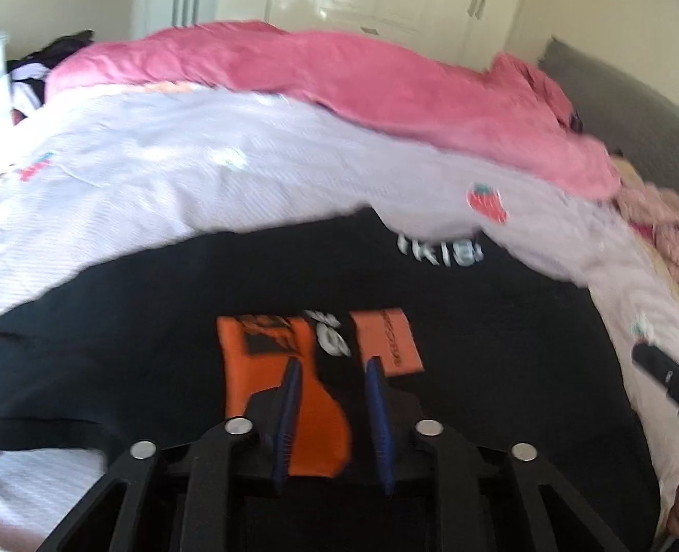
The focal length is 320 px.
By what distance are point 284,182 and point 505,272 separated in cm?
22.9

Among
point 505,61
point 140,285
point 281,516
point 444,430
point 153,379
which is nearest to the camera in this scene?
point 444,430

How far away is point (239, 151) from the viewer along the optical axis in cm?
32.0

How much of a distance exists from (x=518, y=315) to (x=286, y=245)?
0.20 metres

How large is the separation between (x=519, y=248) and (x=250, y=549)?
36.1 cm

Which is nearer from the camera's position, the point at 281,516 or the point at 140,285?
the point at 281,516

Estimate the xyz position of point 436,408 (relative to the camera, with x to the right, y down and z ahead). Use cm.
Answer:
(5.8, 7.8, 16.9)

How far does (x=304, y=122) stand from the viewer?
1.321 ft

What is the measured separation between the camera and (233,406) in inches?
5.49

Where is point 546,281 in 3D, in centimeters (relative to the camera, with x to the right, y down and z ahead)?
(21.8, 0.3, 28.4)

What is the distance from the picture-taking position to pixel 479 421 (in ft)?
0.54

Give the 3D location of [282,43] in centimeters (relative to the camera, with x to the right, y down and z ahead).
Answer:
(-10.1, -43.5, 46.8)

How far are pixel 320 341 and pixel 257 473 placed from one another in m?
0.12

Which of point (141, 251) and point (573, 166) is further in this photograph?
point (573, 166)

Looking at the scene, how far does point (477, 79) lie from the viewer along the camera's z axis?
977mm

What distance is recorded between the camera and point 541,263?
12.19 inches

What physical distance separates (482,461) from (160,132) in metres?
0.42

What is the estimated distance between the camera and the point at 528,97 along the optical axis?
87.2cm

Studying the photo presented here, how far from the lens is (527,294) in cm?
26.1

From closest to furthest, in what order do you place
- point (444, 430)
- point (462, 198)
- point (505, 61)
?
point (444, 430) → point (462, 198) → point (505, 61)

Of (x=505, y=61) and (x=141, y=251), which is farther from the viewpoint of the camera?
(x=505, y=61)

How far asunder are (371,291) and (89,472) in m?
0.21

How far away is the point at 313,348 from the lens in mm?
172
